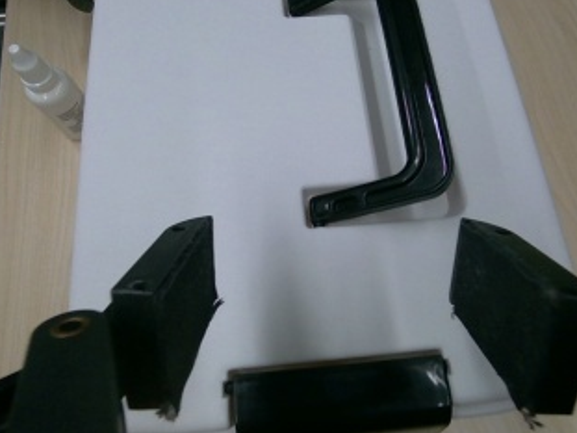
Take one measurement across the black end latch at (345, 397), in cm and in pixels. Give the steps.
Physical span ≈ 6.7 cm
Edges: (231, 410), (449, 387)
Span in pixels = √((449 - 231)² + (410 - 387)²) = 219 px
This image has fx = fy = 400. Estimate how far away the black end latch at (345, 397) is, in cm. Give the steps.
Distance = focal length × physical span / span in pixels = 400 × 6.7 / 219 = 12.2 cm
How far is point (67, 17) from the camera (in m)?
0.351
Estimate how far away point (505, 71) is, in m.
0.164
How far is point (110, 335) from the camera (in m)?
0.068
